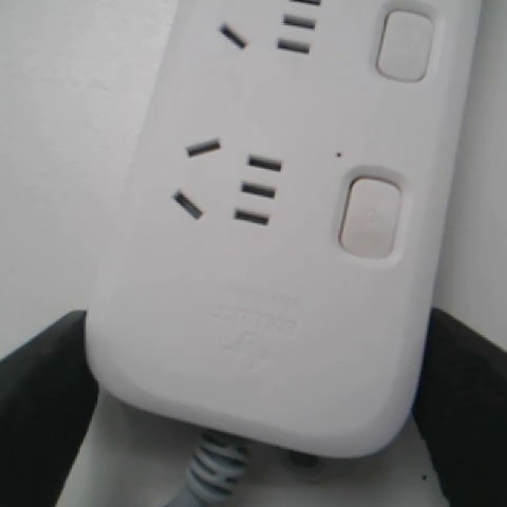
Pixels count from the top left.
<question>Which way does the power strip slide in the picture if it's pulled away from the switch, left or right?</question>
<answer>left</answer>
<question>If the image is rotated 180 degrees, which side of the switch does the power strip end up on: left or right?</question>
<answer>right</answer>
